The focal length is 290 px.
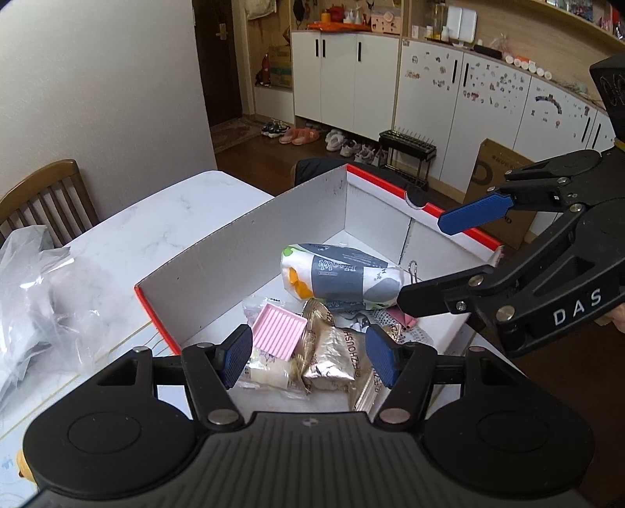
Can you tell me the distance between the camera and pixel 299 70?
6.705 ft

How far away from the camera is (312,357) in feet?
0.799

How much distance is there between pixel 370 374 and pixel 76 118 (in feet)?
3.837

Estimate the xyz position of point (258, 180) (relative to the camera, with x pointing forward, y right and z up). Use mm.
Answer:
(1984, -356, 558)

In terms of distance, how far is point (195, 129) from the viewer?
1.117 meters

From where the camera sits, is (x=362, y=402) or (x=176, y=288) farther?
(x=176, y=288)

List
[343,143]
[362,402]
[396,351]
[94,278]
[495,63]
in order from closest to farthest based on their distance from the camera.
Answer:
1. [396,351]
2. [362,402]
3. [94,278]
4. [495,63]
5. [343,143]

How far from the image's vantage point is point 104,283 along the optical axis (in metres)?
0.357

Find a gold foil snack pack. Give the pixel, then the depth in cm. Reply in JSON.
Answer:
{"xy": [332, 358], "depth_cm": 23.8}

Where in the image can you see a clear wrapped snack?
(270, 371)

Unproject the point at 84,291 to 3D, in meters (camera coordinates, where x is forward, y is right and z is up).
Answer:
(0.346, -0.340, -0.047)

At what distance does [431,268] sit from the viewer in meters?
0.329

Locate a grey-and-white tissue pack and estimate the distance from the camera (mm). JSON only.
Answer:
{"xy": [344, 275], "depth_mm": 249}

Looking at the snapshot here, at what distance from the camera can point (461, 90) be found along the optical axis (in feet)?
4.255

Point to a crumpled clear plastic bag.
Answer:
(42,296)

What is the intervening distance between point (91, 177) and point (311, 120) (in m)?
2.009

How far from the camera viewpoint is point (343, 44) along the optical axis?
1.634m

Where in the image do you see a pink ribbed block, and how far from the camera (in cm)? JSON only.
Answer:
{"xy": [278, 331], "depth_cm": 25.8}

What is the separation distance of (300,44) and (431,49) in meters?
1.104

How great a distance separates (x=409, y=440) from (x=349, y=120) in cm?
228.8

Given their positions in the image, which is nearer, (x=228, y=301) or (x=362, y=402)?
(x=362, y=402)

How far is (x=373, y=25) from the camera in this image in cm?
151.9
